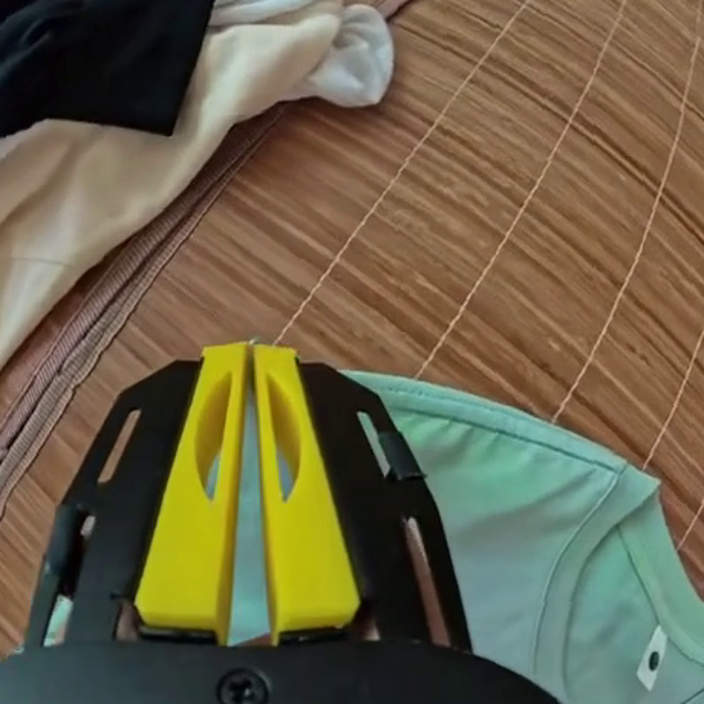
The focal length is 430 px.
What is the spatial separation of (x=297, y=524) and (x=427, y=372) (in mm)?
128

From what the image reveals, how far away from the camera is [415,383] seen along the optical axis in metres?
0.186

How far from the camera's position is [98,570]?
0.178 feet

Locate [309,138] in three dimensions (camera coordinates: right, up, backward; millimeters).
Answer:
(-18, 108, -202)

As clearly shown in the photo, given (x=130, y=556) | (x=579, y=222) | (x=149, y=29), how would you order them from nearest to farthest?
(x=130, y=556) < (x=149, y=29) < (x=579, y=222)

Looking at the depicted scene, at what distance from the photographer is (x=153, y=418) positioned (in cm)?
8.3

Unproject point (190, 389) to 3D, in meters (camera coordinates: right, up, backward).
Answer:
(-0.037, -0.009, -0.093)

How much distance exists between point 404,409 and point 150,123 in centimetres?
17.3

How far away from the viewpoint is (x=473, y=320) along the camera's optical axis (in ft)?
0.639

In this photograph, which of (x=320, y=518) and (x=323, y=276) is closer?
(x=320, y=518)

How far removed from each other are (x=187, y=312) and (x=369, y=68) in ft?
0.506

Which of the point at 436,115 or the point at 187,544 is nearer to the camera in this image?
the point at 187,544

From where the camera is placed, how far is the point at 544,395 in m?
0.192

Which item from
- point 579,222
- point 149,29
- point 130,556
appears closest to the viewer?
point 130,556

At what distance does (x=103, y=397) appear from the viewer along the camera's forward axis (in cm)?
18.1

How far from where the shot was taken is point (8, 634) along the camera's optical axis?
0.163 meters

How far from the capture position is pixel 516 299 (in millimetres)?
197

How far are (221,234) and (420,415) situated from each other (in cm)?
12.4

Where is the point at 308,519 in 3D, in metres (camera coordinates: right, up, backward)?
(-0.007, -0.030, -0.072)

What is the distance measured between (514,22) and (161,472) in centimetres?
31.0

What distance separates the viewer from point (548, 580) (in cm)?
18.0

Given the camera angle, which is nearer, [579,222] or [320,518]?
[320,518]
